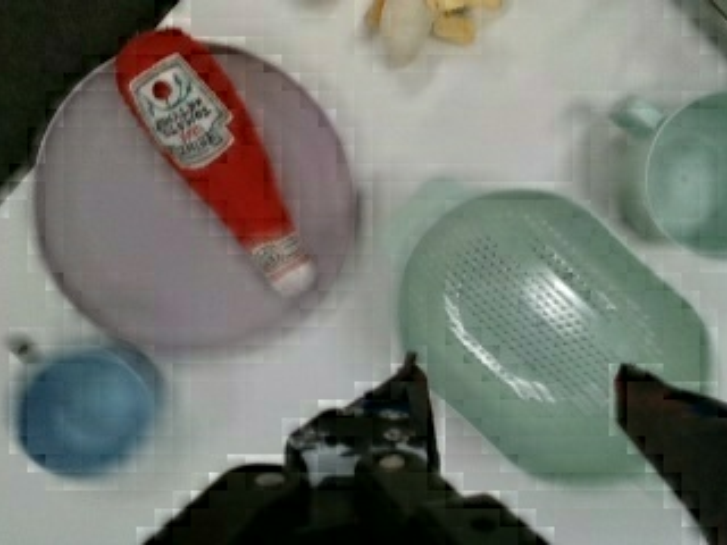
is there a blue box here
no
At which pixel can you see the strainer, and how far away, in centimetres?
(x=548, y=316), 55.7 cm
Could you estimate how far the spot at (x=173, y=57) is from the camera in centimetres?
Roughly 52.7 cm.
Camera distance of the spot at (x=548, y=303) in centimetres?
55.8 cm.
